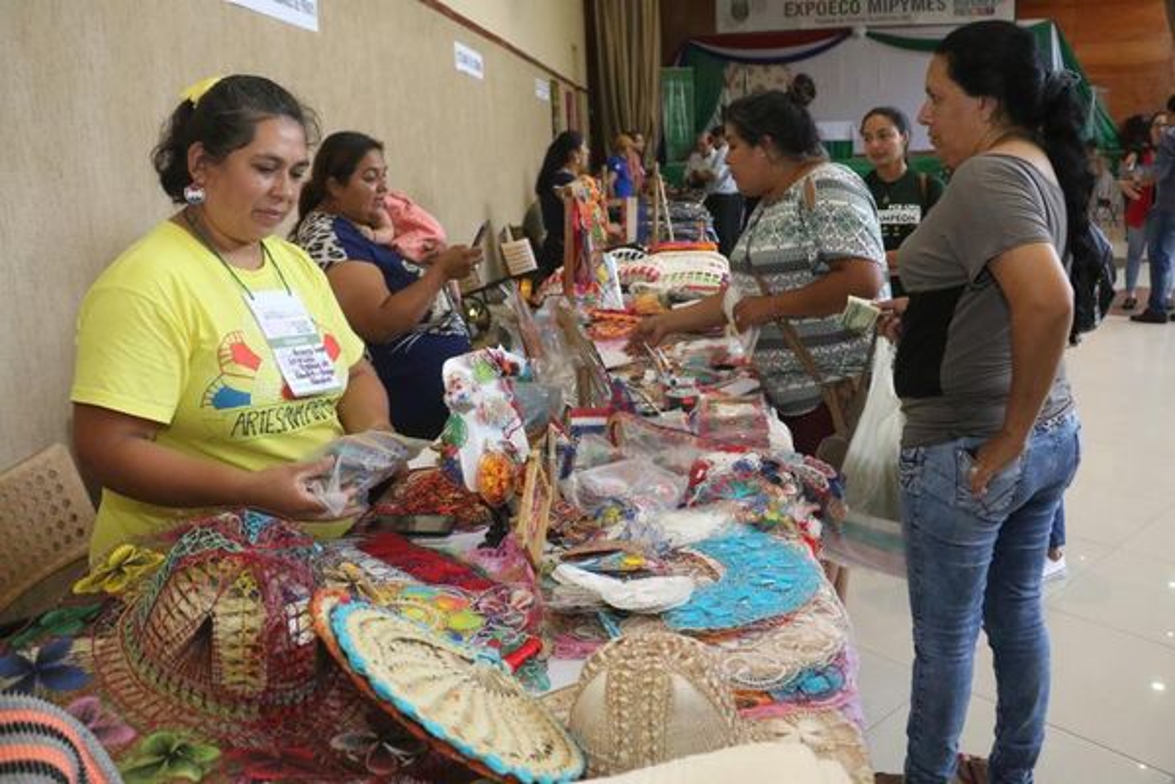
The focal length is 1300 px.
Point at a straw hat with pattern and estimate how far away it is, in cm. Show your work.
Position in the image: (226, 639)
Endpoints: (126, 598), (359, 700)
Apparent size = √((359 − 126)² + (700 − 598)²) = 254 px
Real size ≈ 27.2 cm
Distance from the camera = focal length × real size / apparent size = 1300 × 27.2 / 254 = 139.2 cm
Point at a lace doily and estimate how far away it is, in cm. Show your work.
Position in the image: (749, 583)
Endpoints: (666, 618), (809, 557)
Apparent size = √((809 − 666)² + (618 − 557)²) = 155 px
Real size ≈ 20.6 cm
Distance from the camera = focal length × real size / apparent size = 1300 × 20.6 / 155 = 172.8 cm
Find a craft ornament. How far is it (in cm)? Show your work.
Position in the image: (484, 424)
Endpoints: (480, 349), (490, 504)
Apparent size = √((490 − 480)² + (504 − 349)²) = 155 px
Real size ≈ 21.2 cm
Distance from the camera = focal length × real size / apparent size = 1300 × 21.2 / 155 = 177.8 cm
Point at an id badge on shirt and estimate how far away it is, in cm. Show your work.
Position in the image: (294, 343)
Endpoints: (263, 293), (324, 391)
Apparent size = √((324 − 263)² + (391 − 293)²) = 115 px
Real size ≈ 16.7 cm
Distance from the camera = focal length × real size / apparent size = 1300 × 16.7 / 115 = 188.8 cm
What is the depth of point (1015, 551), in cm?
213.6
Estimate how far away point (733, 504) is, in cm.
197.8
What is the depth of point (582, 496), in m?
2.005
